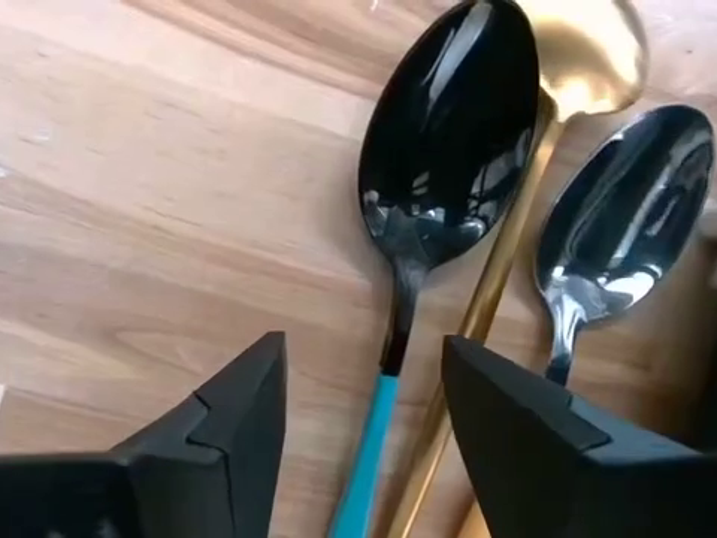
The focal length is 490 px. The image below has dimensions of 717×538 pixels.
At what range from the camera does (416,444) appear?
0.138 m

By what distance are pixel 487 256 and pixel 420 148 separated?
4.1cm

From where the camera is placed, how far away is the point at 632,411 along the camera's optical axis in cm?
14.8

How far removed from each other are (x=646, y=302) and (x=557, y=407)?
95 millimetres

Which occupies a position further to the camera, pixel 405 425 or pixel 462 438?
pixel 405 425

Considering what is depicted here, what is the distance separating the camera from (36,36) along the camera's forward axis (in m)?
0.117

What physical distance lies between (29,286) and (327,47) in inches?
3.97

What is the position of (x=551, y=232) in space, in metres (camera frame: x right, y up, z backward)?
(0.053, 0.010, -0.135)

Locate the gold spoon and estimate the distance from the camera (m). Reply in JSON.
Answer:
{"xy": [577, 84], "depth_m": 0.132}

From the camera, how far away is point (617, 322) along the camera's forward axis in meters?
0.147

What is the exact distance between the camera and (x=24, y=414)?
0.393 ft

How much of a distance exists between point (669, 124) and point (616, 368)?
0.069 meters

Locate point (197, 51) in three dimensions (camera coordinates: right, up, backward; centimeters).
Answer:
(-4.3, 5.8, -12.5)

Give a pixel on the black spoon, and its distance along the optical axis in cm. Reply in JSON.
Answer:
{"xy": [450, 135], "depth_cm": 11.6}

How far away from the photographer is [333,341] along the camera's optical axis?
0.133 m

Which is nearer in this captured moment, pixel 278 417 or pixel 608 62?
pixel 278 417

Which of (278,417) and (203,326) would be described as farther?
(203,326)

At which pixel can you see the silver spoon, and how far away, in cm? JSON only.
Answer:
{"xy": [622, 195], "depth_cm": 13.3}

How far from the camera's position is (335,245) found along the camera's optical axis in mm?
133

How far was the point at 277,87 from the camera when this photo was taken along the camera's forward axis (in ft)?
0.422
